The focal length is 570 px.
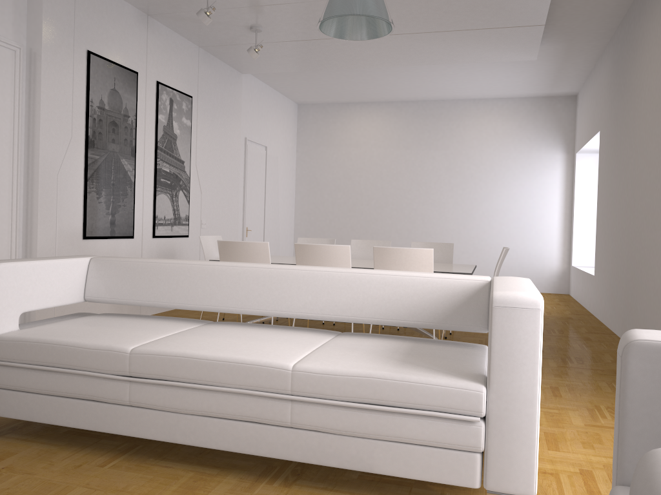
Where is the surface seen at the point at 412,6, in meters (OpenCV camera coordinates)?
(0.83, -2.32, 5.79)

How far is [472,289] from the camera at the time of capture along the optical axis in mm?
2713

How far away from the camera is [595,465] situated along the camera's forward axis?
2.66m

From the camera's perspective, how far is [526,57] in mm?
7337

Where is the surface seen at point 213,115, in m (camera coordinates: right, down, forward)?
(-1.59, -1.63, 7.77)

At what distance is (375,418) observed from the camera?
86.3 inches

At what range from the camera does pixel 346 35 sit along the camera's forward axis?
3.60 meters

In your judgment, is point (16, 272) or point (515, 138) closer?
point (16, 272)

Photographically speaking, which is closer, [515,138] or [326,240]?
[326,240]

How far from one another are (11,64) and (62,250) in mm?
1620

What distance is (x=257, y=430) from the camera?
2336 millimetres

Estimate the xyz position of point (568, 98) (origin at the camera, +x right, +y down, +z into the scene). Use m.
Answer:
(4.19, -2.42, 10.09)

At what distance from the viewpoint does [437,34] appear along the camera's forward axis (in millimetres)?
6593

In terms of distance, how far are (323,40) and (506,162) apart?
15.9 feet

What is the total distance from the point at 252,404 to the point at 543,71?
25.8ft

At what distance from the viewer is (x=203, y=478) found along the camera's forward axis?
2.39 m

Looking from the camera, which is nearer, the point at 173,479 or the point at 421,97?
the point at 173,479

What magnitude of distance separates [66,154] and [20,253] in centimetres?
96

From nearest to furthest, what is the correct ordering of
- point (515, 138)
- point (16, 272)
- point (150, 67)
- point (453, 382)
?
1. point (453, 382)
2. point (16, 272)
3. point (150, 67)
4. point (515, 138)

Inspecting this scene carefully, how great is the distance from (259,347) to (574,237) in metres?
8.61

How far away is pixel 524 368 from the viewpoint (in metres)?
2.04

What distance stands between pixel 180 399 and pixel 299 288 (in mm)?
822

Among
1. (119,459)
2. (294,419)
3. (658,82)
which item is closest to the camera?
(294,419)
